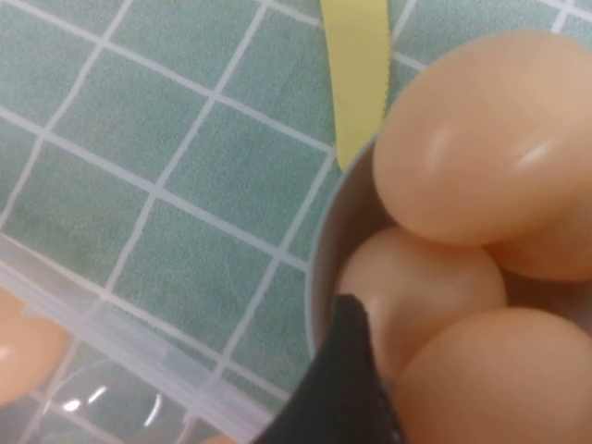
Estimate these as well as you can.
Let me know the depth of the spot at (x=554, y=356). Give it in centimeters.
around 9.9 centimeters

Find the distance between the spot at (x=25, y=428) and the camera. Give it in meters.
around 0.182 meters

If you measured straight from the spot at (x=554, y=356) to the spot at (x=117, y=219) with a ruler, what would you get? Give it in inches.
around 5.4 inches

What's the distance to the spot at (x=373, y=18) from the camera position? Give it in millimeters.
around 179 millimeters

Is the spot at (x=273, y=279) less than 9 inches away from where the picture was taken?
yes

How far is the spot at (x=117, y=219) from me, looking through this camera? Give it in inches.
around 7.3 inches

